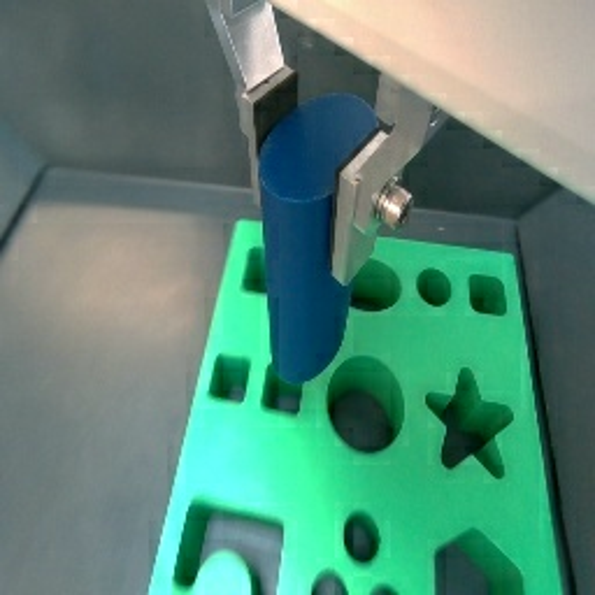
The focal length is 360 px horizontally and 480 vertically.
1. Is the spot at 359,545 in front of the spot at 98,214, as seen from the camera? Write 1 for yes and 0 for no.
1
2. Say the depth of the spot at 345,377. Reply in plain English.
Approximately 28.3 centimeters.
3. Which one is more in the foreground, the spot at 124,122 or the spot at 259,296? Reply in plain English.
the spot at 259,296
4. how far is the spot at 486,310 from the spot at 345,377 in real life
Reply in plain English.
13.1 centimeters or so.
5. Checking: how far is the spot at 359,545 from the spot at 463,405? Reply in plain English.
I get 10.9 centimeters.
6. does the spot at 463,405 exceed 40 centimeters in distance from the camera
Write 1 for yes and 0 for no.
0
